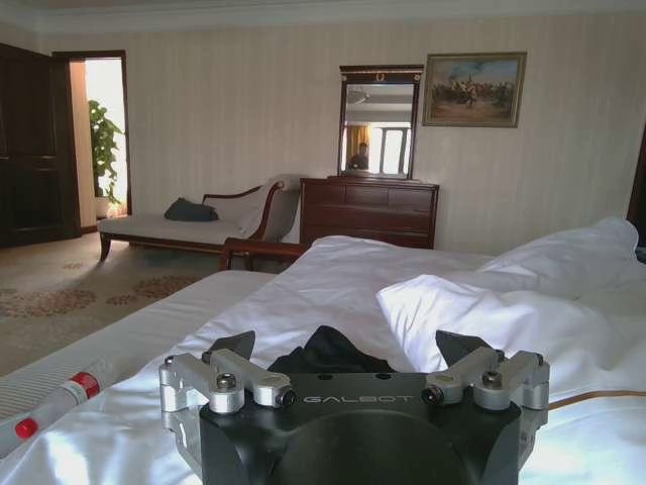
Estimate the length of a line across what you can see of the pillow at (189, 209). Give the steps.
True size ≈ 43.4 cm
Opposite edges: (168, 209), (214, 209)
Size in the image = 214 − 168 = 46 px
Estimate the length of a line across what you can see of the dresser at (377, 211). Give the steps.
True size ≈ 109.8 cm
Opposite edges: (301, 209), (435, 213)
Size in the image = √((435 − 301)² + (213 − 209)²) = 134 px
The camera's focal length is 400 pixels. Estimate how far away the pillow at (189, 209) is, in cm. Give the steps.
Depth = focal length × true size ÷ size in the image = 400 × 43.4 ÷ 46 = 377.4 cm
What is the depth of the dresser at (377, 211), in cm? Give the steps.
Depth = focal length × true size ÷ size in the image = 400 × 109.8 ÷ 134 = 327.8 cm
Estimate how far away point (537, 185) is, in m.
3.32
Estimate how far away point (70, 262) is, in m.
3.55
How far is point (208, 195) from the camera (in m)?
4.00
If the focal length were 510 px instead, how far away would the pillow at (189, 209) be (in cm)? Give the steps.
Depth = focal length × true size ÷ size in the image = 510 × 43.4 ÷ 46 = 481.2 cm
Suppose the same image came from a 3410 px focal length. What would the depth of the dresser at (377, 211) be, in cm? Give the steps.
Depth = focal length × true size ÷ size in the image = 3410 × 109.8 ÷ 134 = 2794.2 cm
